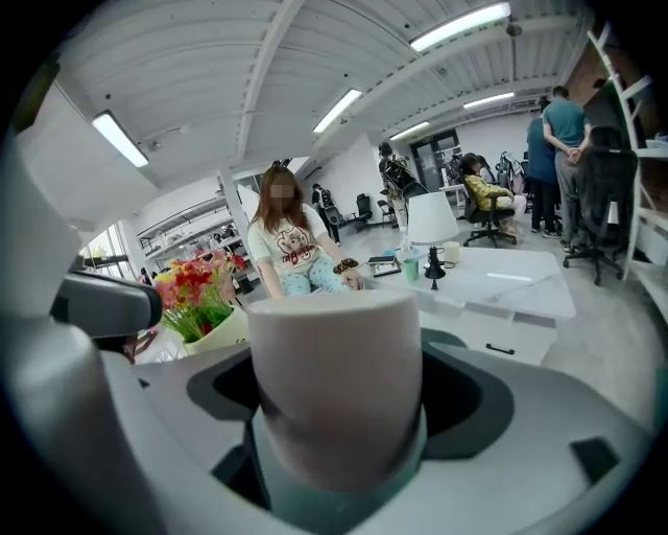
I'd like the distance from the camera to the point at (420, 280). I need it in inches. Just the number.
26.7
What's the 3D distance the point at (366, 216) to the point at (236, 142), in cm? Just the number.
399.4
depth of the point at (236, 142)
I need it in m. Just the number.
2.356
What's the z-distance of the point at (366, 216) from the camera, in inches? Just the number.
192.0
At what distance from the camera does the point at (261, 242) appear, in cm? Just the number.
77.0
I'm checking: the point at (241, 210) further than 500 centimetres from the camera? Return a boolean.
false
